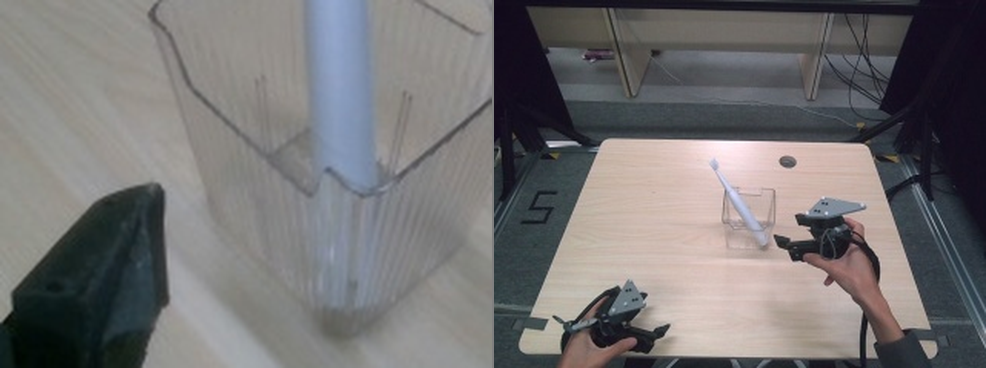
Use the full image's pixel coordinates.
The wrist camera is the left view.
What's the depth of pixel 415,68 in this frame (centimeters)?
about 23.2 cm
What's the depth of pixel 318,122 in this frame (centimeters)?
about 20.4 cm
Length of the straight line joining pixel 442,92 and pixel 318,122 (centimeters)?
about 5.9 cm
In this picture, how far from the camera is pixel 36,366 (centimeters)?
about 6.9 cm
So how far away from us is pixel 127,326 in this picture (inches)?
about 3.1 in
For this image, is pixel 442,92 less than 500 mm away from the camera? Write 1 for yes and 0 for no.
1
